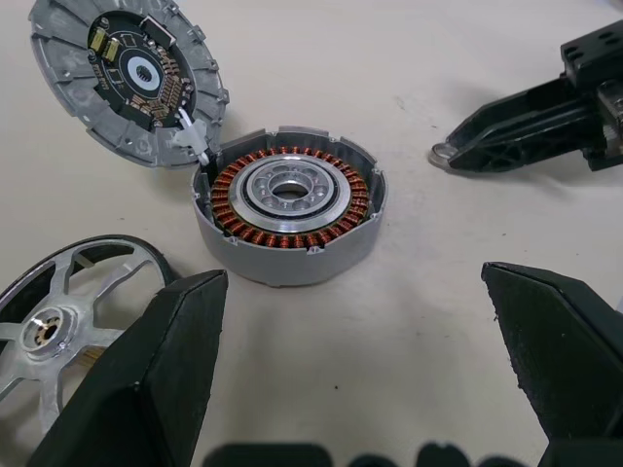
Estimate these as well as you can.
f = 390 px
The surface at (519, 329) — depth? 8.7 cm or so.
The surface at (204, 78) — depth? 19.8 cm or so.
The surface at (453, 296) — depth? 17.6 cm or so.
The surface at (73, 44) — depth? 14.4 cm or so.
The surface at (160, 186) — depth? 20.9 cm or so.
